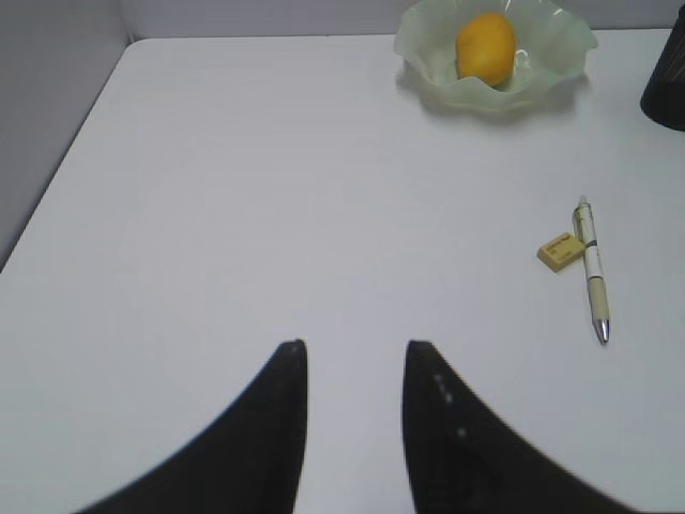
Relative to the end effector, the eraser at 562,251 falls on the right.
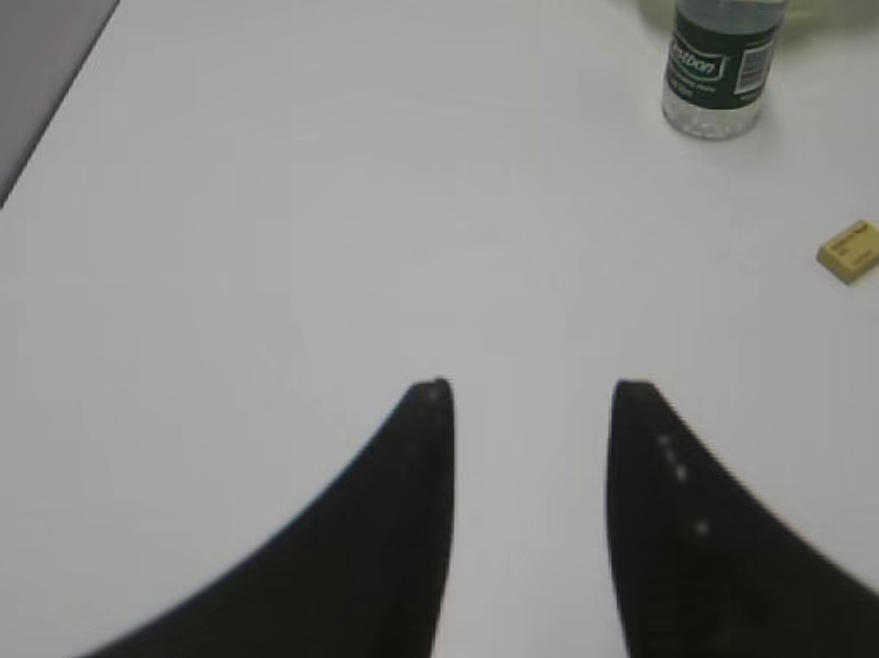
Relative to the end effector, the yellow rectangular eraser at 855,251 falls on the right.
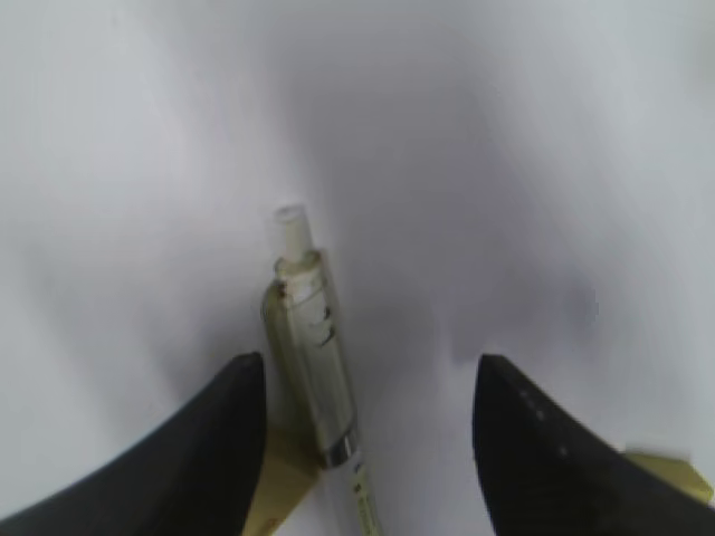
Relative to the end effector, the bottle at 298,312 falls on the left.
